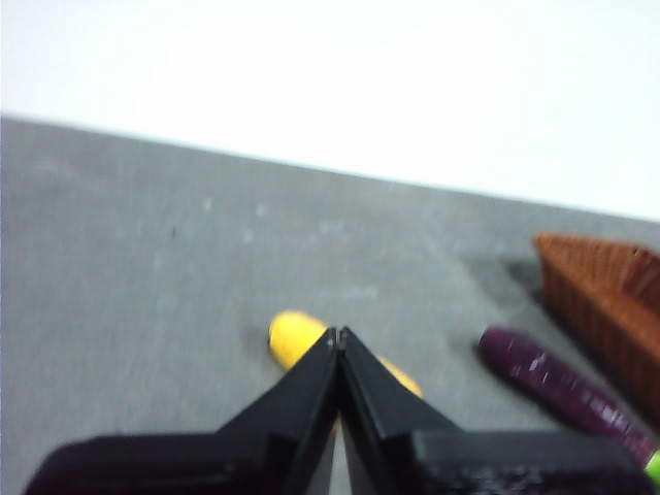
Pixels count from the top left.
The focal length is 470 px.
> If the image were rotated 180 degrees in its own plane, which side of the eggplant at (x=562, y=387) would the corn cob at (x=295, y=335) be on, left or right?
Right.
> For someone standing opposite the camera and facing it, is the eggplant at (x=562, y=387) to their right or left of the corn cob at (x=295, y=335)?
Left.
